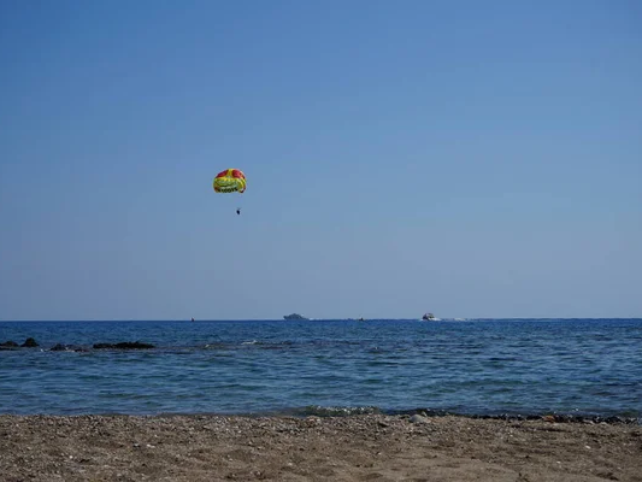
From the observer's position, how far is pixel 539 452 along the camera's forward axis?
390 inches

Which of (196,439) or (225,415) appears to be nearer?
(196,439)

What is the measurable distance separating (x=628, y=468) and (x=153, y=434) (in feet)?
25.1

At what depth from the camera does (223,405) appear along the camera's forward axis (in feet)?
53.0

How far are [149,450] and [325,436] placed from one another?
10.1ft

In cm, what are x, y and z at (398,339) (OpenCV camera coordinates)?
(728, 929, 5956)

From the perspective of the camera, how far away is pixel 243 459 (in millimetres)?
9489

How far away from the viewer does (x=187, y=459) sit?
9342mm

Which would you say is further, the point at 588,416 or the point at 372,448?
the point at 588,416

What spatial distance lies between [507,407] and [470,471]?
721cm

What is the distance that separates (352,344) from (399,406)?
34449 millimetres

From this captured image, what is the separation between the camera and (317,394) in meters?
17.9

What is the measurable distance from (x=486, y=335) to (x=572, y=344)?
2349 cm

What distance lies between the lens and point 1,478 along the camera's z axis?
814 centimetres

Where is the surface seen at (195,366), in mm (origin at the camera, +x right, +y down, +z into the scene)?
(-5384, 5416, 27015)

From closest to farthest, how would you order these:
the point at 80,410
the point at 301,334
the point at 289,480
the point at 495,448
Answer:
the point at 289,480, the point at 495,448, the point at 80,410, the point at 301,334

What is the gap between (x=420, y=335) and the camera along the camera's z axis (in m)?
70.8

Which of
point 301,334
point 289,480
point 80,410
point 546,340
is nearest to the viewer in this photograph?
point 289,480

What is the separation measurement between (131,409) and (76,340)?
51.5 m

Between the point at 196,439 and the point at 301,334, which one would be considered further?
the point at 301,334

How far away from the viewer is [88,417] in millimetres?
13114

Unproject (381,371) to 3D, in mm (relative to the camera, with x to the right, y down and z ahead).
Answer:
(2316, 5036, 24254)

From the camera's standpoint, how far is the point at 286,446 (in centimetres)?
1038
